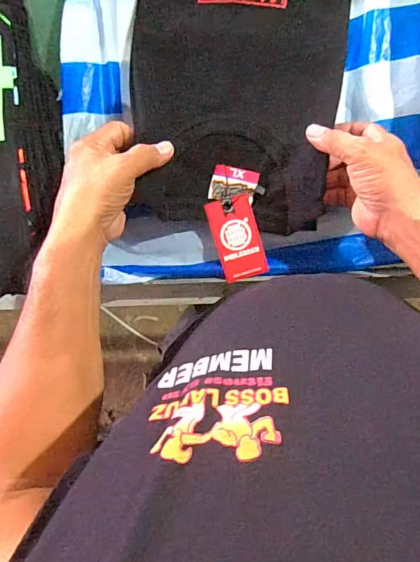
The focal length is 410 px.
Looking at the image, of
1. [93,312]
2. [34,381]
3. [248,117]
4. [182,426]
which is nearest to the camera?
[182,426]

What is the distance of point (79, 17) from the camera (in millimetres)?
430

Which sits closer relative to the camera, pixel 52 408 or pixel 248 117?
pixel 52 408

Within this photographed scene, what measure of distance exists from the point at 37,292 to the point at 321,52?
0.365 m

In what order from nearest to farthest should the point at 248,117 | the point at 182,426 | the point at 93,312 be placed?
the point at 182,426 < the point at 93,312 < the point at 248,117

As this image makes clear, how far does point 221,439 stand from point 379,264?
1.071 ft

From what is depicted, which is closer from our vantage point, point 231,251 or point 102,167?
point 102,167

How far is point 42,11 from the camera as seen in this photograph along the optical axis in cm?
45.1

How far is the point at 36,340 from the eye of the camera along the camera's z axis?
0.347m

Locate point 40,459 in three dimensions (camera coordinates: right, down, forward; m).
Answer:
(-0.133, 0.140, 0.334)

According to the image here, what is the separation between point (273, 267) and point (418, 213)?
0.577 feet

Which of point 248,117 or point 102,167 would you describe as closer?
point 102,167

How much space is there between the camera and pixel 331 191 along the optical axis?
436mm

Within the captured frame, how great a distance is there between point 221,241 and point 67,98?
0.228m

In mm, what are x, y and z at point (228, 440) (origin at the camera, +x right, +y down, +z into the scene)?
(9, 79, 207)

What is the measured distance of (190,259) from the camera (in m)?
0.478

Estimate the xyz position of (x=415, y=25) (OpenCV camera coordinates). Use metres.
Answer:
(0.222, -0.275, 0.424)

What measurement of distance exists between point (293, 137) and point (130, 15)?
8.77 inches

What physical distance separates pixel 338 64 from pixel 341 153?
114 millimetres

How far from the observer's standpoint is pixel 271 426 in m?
0.209

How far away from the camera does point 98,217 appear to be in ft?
1.219

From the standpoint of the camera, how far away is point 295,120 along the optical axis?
1.387 feet

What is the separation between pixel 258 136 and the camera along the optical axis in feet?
1.431
